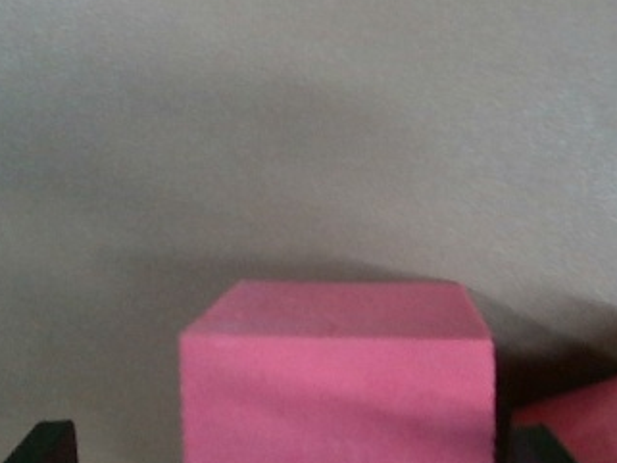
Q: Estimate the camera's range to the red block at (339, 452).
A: 141 mm
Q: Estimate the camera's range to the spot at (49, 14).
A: 199 mm
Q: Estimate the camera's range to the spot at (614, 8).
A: 183 mm
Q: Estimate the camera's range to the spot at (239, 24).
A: 193 mm
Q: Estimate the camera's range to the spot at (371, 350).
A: 139 mm
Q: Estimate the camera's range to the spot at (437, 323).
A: 152 mm
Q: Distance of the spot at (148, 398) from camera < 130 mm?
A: No
